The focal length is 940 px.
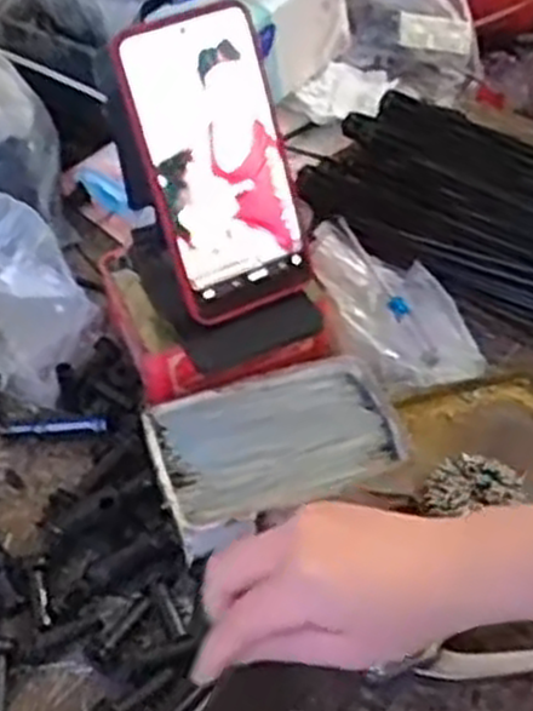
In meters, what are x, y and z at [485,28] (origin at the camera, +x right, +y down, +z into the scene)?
(0.211, -0.317, 0.901)

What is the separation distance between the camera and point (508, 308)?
59.8 cm

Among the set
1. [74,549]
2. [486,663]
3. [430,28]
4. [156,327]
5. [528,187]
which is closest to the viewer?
[486,663]

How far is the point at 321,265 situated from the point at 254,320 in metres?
0.08

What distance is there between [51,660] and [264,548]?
5.22 inches

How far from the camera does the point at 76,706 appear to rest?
443 millimetres

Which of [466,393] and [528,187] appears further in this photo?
[528,187]

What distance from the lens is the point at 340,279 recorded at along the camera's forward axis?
0.59 meters

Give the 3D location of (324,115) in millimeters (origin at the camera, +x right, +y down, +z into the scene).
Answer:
(46, -193, 747)

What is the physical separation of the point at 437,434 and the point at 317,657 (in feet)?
0.62

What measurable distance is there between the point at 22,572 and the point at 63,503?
1.68 inches

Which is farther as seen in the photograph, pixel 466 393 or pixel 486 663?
pixel 466 393

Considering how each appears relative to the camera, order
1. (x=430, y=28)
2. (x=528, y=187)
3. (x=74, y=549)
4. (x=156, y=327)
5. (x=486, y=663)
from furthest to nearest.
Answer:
(x=430, y=28), (x=528, y=187), (x=156, y=327), (x=74, y=549), (x=486, y=663)

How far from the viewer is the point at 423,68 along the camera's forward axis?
794mm

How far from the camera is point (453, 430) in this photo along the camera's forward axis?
54.8 cm

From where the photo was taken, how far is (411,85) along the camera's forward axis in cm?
79.1

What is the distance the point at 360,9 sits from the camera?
0.78 metres

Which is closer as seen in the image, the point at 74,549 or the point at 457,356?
the point at 74,549

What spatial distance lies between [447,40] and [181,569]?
530 millimetres

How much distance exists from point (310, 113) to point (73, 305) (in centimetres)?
26.9

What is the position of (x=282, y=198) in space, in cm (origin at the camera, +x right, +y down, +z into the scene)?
(0.9, -8.9, 52.4)

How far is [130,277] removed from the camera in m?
0.58

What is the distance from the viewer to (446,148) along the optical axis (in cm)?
65.7
